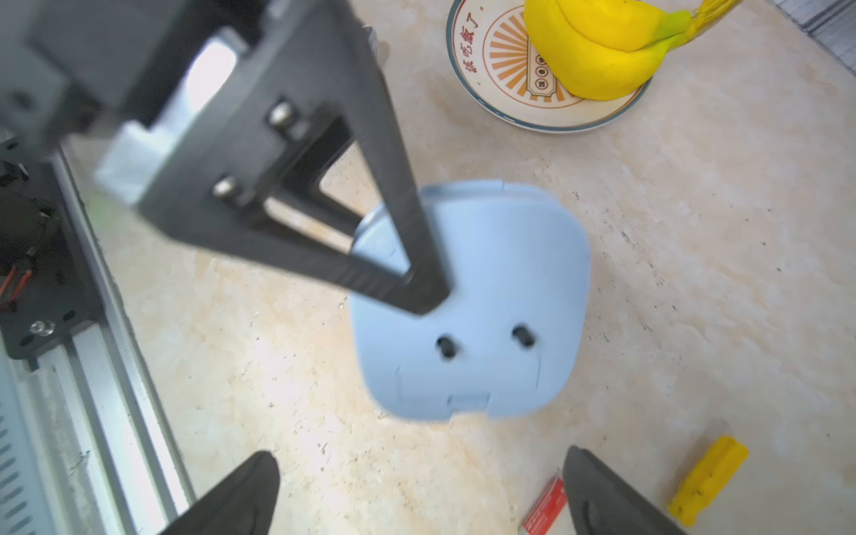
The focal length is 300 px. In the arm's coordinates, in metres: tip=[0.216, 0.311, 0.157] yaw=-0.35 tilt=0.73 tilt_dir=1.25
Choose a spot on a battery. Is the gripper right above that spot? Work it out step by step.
Battery: at (546, 505)
Spot straight below the gripper: (428, 405)
Gap right in the image ≈ 0.082 m
Gap up in the image ≈ -0.061 m
Image right, in the arm's axes = (cos(yaw), sin(yaw)) = (cos(-0.35), sin(-0.35)) = (0.939, -0.343)
Image up, in the arm's axes = (-sin(yaw), cos(yaw)) = (0.343, 0.939)
Move = gap right * image right + gap up * image up = 0.082 * (0.939, -0.343) + (-0.061) * (0.343, 0.939) = (0.056, -0.085) m
New position = tip + move = (0.216, 0.311) + (0.056, -0.085) = (0.272, 0.226) m
Length of the move = sqrt(0.056^2 + (-0.085)^2) = 0.102 m
Lined up (within 0.02 m)? 0.102 >= 0.02, so no
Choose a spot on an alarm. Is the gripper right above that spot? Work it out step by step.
Alarm: at (500, 278)
Spot straight below the gripper: (428, 405)
Gap right in the image ≈ 0.025 m
Gap up in the image ≈ 0.051 m
Image right, in the arm's axes = (cos(yaw), sin(yaw)) = (cos(-0.35), sin(-0.35)) = (0.939, -0.343)
Image up, in the arm's axes = (-sin(yaw), cos(yaw)) = (0.343, 0.939)
Move = gap right * image right + gap up * image up = 0.025 * (0.939, -0.343) + 0.051 * (0.343, 0.939) = (0.041, 0.039) m
New position = tip + move = (0.216, 0.311) + (0.041, 0.039) = (0.257, 0.350) m
Length of the move = sqrt(0.041^2 + 0.039^2) = 0.057 m
Lined up (within 0.02 m)? 0.057 >= 0.02, so no
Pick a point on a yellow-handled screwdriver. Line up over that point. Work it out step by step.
Yellow-handled screwdriver: at (708, 482)
Spot straight below the gripper: (428, 405)
Gap right in the image ≈ 0.194 m
Gap up in the image ≈ -0.045 m
Image right, in the arm's axes = (cos(yaw), sin(yaw)) = (cos(-0.35), sin(-0.35)) = (0.939, -0.343)
Image up, in the arm's axes = (-sin(yaw), cos(yaw)) = (0.343, 0.939)
Move = gap right * image right + gap up * image up = 0.194 * (0.939, -0.343) + (-0.045) * (0.343, 0.939) = (0.167, -0.109) m
New position = tip + move = (0.216, 0.311) + (0.167, -0.109) = (0.383, 0.202) m
Length of the move = sqrt(0.167^2 + (-0.109)^2) = 0.199 m
Lined up before the move (within 0.02 m)? 0.199 >= 0.02, so no
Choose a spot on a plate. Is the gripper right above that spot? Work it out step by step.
Plate: at (460, 68)
Spot straight below the gripper: (428, 405)
Gap right in the image ≈ 0.029 m
Gap up in the image ≈ 0.276 m
Image right, in the arm's axes = (cos(yaw), sin(yaw)) = (cos(-0.35), sin(-0.35)) = (0.939, -0.343)
Image up, in the arm's axes = (-sin(yaw), cos(yaw)) = (0.343, 0.939)
Move = gap right * image right + gap up * image up = 0.029 * (0.939, -0.343) + 0.276 * (0.343, 0.939) = (0.122, 0.249) m
New position = tip + move = (0.216, 0.311) + (0.122, 0.249) = (0.338, 0.560) m
Length of the move = sqrt(0.122^2 + 0.249^2) = 0.277 m
Lined up (within 0.02 m)? 0.277 >= 0.02, so no
